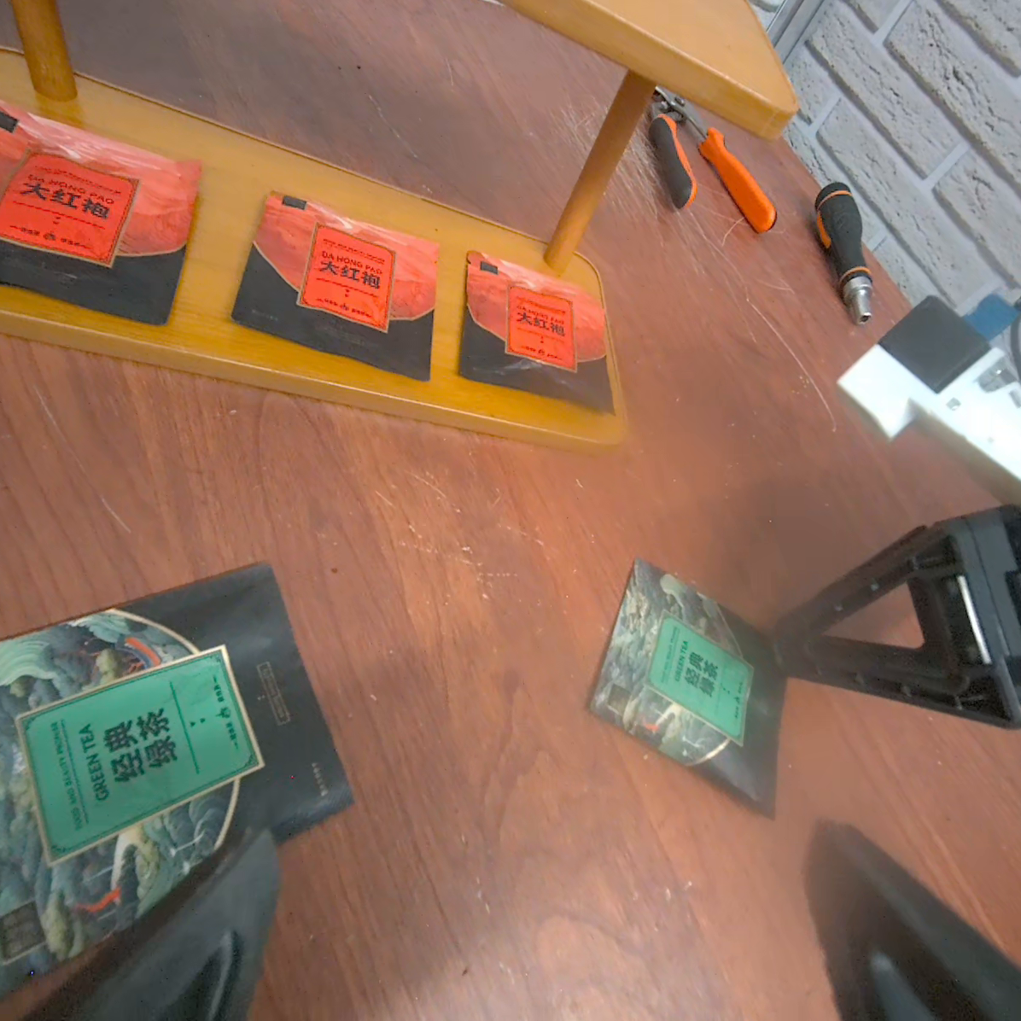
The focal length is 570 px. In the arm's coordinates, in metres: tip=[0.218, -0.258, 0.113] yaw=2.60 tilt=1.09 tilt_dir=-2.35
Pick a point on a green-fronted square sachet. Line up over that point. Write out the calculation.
Green-fronted square sachet: pixel (135, 745)
Spot straight below the gripper: (407, 880)
Error right in the image: about -0.082 m
Error up in the image: about 0.029 m
Image right, in the arm's axes = (cos(yaw), sin(yaw)) = (cos(2.60), sin(2.60)) = (-0.857, 0.516)
Image up, in the arm's axes = (-sin(yaw), cos(yaw)) = (-0.516, -0.857)
Move = error right * image right + error up * image up = -0.082 * (-0.857, 0.516) + 0.029 * (-0.516, -0.857) = (0.055, -0.067) m
Goal = tip + move = (0.218, -0.258) + (0.055, -0.067) = (0.273, -0.325) m
Length of the move = sqrt(0.055^2 + (-0.067)^2) = 0.087 m
Lined up before the move (within 0.02 m)? 0.087 >= 0.02, so no
